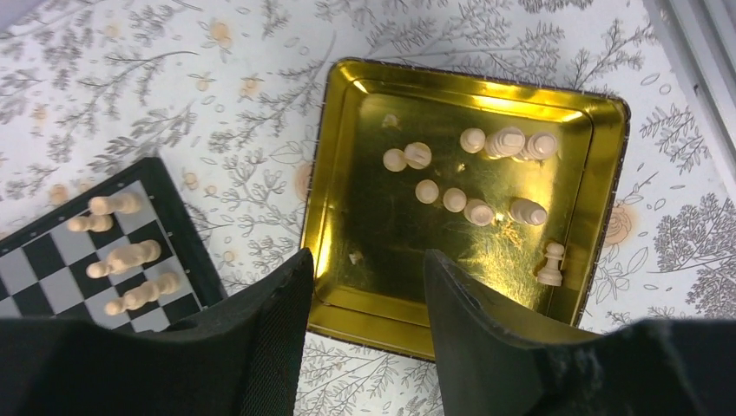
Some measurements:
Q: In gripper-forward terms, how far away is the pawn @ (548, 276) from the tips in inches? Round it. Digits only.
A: 2
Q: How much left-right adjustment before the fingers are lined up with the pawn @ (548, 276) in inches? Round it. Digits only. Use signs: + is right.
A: +5
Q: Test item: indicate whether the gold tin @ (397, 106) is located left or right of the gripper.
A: right
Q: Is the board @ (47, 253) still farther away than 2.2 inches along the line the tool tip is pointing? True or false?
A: true
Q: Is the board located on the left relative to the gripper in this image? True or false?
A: true
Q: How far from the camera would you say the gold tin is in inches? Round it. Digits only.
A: 10
